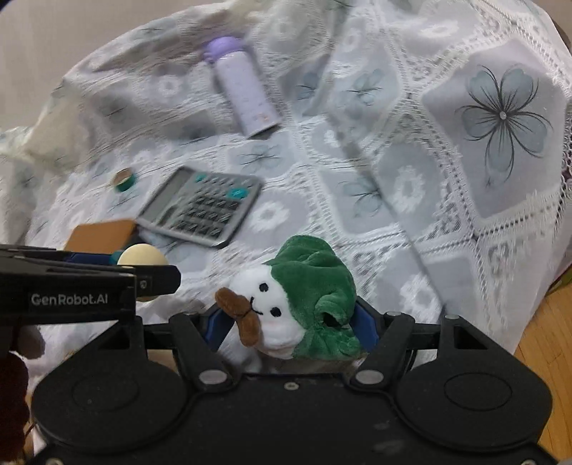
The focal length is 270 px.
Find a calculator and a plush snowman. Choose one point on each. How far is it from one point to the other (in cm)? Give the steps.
Calculator: pixel (201, 207), depth ≈ 31.4 cm
Plush snowman: pixel (290, 306), depth ≈ 11.8 cm
Offset in the image plane ≈ 13.0 cm
Depth offset = 31.4 - 11.8 = 19.6 cm
Straight-line distance = sqrt(offset in the image plane^2 + depth offset^2) = sqrt(13.0^2 + 19.6^2) = 23.5 cm
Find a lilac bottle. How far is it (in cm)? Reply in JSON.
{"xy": [255, 113], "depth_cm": 39.6}
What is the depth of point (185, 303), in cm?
23.2
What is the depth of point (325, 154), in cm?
35.9
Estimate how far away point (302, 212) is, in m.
0.284
